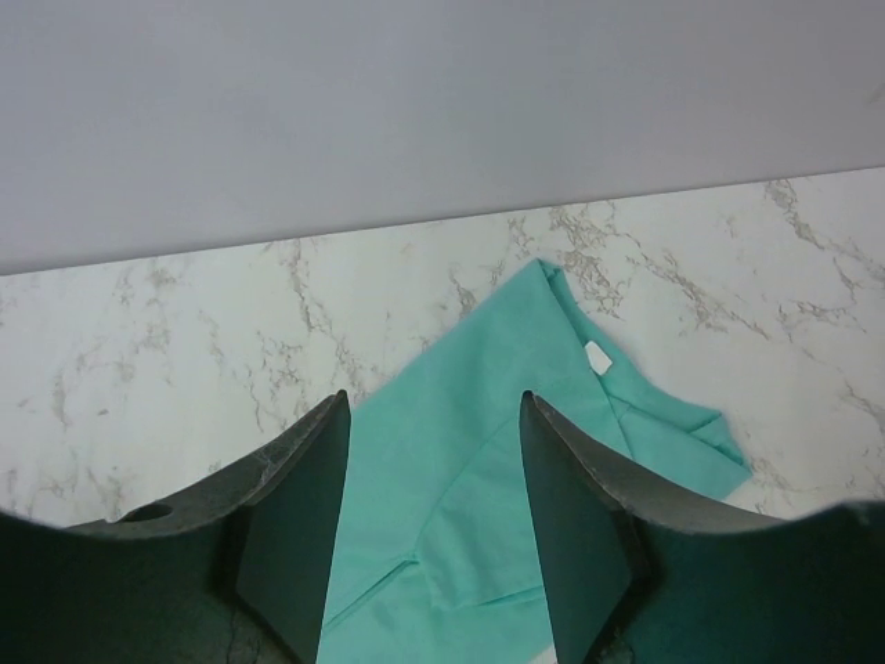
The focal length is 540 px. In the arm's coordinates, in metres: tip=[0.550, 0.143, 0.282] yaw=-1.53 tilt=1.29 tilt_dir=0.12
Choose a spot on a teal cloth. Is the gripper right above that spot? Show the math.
Teal cloth: pixel (434, 581)
Where the gripper would land: (536, 509)
Offset right in the image ~ -0.075 m
Offset up in the image ~ -0.047 m
Image right, in the arm's axes = (cos(yaw), sin(yaw)) = (cos(-1.53), sin(-1.53)) = (0.041, -0.999)
Image up, in the arm's axes = (-sin(yaw), cos(yaw)) = (0.999, 0.041)
Move = offset right * image right + offset up * image up = -0.075 * (0.041, -0.999) + (-0.047) * (0.999, 0.041) = (-0.050, 0.073) m
New position = tip + move = (0.550, 0.143) + (-0.050, 0.073) = (0.500, 0.216) m
Length of the move = sqrt((-0.050)**2 + 0.073**2) = 0.088 m
Lined up (within 0.02 m)? 0.088 >= 0.02, so no
